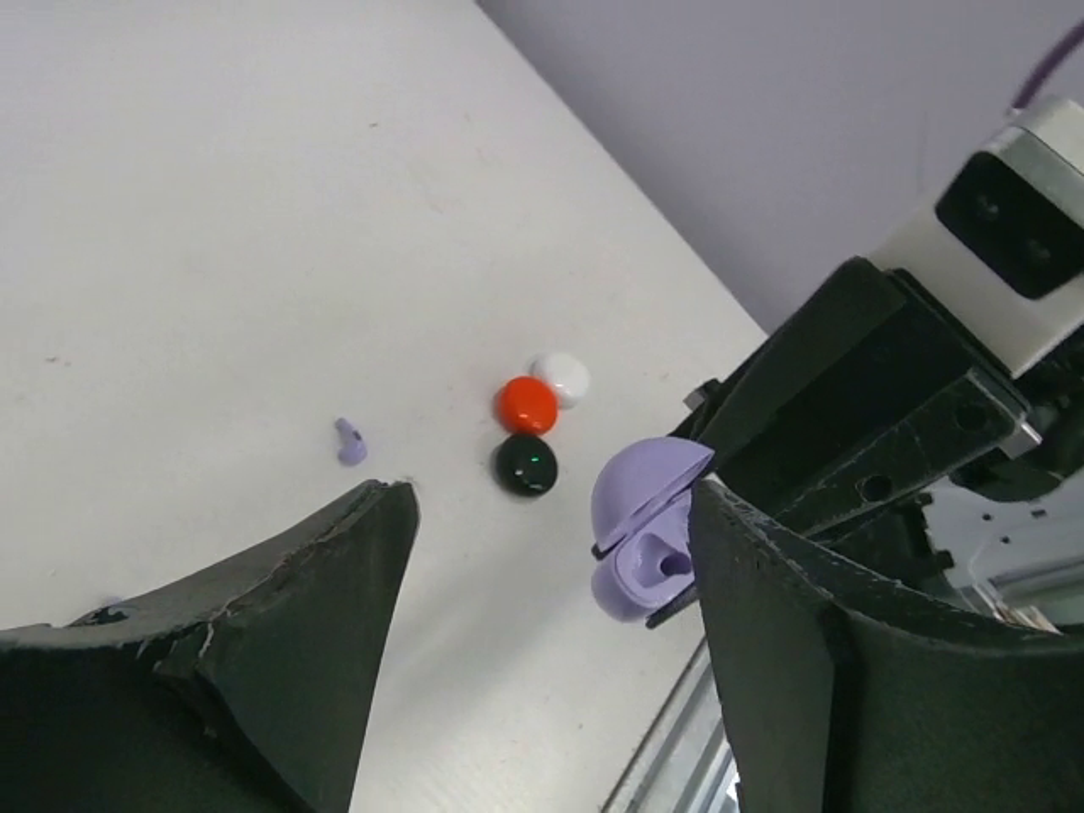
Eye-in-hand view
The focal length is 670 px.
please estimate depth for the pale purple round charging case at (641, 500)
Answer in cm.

17.6 cm.

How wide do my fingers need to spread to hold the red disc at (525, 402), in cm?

4.8 cm.

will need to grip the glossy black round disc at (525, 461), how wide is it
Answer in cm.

4.7 cm.

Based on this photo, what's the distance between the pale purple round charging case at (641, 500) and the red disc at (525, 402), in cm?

33.4 cm.

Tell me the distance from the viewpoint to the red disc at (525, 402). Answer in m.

0.507 m.

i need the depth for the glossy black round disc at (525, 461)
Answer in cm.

48.0 cm.

